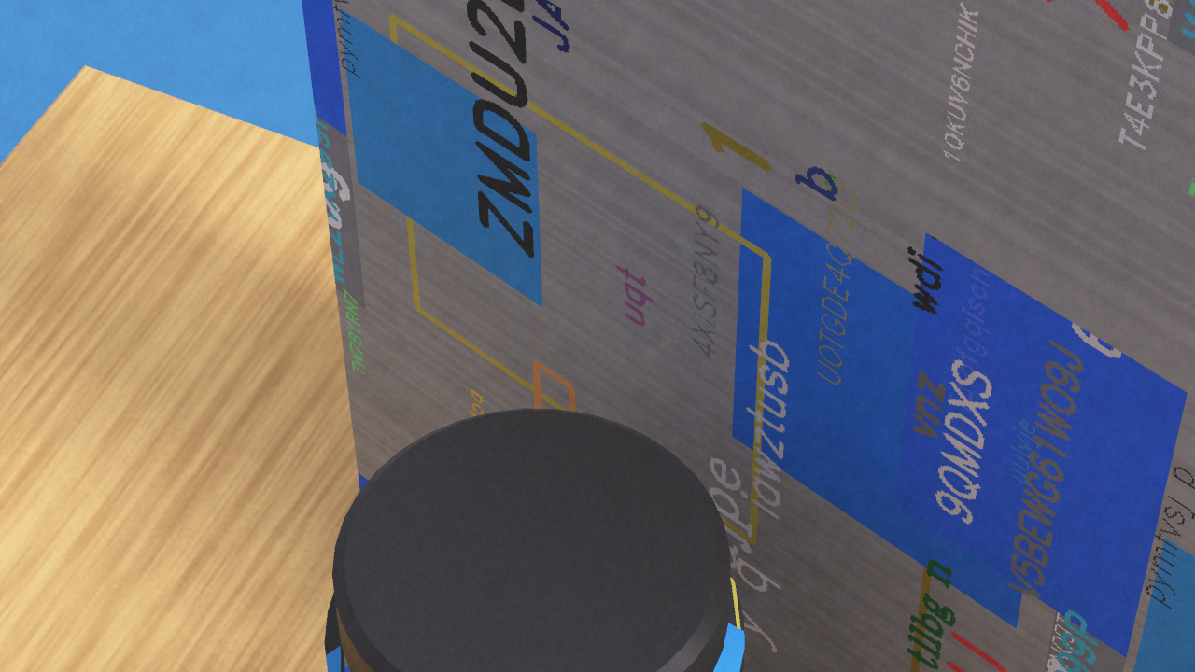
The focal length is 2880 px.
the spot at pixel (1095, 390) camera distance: 0.407 m
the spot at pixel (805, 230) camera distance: 0.433 m
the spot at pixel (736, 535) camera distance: 0.504 m
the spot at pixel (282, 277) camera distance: 0.671 m
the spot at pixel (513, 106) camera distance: 0.471 m
